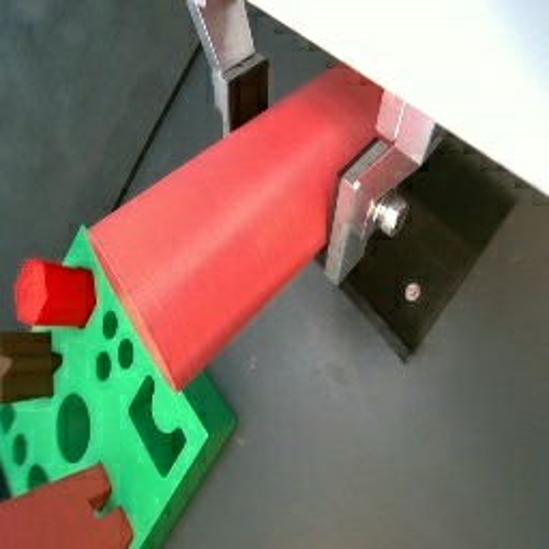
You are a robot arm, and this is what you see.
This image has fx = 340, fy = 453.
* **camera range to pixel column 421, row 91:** 0.066 meters
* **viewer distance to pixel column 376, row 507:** 0.266 meters
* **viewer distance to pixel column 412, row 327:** 0.260 meters
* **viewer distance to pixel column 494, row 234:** 0.233 meters
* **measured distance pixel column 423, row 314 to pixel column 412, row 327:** 0.011 meters
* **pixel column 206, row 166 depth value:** 0.122 meters
